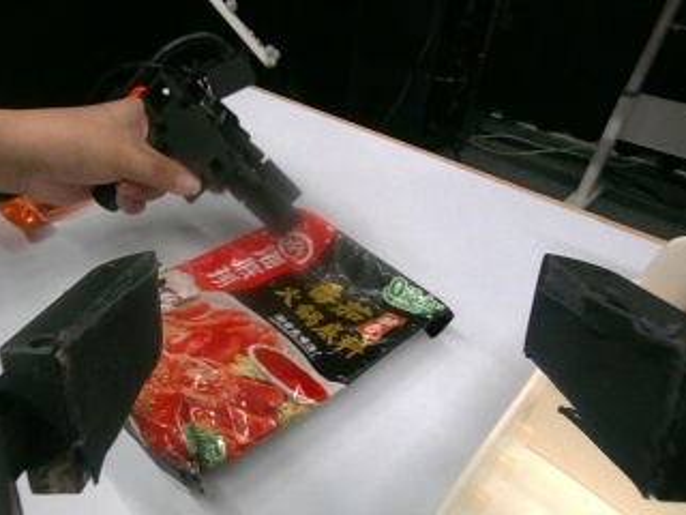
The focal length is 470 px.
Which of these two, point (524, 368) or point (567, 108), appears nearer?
point (524, 368)

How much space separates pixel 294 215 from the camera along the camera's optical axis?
1.094ft

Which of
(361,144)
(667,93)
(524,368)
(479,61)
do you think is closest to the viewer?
(524,368)

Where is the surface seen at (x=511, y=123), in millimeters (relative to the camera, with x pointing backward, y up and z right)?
(-2245, 623, 775)

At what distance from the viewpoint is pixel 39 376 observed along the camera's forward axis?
0.190ft

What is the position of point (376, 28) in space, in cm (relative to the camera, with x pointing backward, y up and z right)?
(-147.2, 71.6, 10.1)

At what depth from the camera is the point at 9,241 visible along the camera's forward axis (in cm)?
35.9

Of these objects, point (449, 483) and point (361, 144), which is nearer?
point (449, 483)

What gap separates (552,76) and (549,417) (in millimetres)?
2126

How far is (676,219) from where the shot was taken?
168.5 cm

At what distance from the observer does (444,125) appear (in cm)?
186.0

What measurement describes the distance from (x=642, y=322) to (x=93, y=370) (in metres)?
0.081

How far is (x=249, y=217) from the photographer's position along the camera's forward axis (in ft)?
1.353

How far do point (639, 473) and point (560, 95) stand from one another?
2.287 meters

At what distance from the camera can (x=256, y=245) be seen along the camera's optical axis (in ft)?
1.116

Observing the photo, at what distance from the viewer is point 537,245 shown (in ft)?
1.361

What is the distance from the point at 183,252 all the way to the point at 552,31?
81.22 inches
